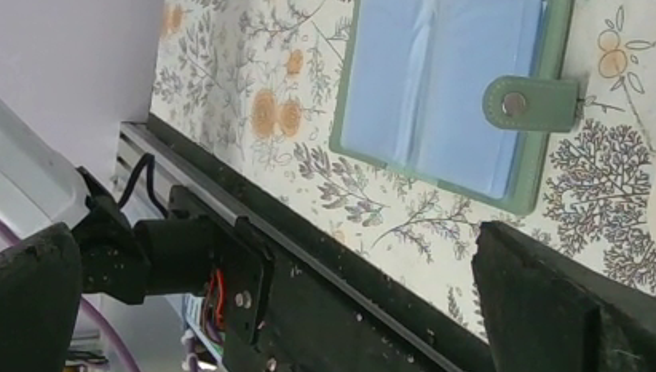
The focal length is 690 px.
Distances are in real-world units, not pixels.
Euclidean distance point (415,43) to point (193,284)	30 cm.
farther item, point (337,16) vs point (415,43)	Point (337,16).
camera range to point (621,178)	28 cm.
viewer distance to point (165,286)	55 cm.
